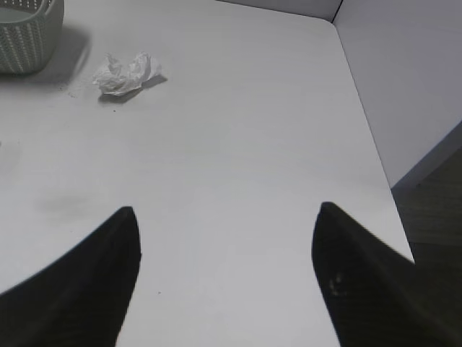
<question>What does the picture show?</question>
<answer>Two dark gripper fingers are over a mostly bare white table with a crumpled whitish piece of material and part of a grey-green basket near the far edge.</answer>
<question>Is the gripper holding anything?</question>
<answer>No, nothing is held.</answer>
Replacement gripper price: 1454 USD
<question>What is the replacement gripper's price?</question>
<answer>The replacement gripper costs 1454 USD.</answer>
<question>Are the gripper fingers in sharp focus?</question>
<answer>No, they look blurry.</answer>
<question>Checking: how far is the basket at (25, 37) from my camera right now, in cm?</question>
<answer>41.5 centimetres</answer>
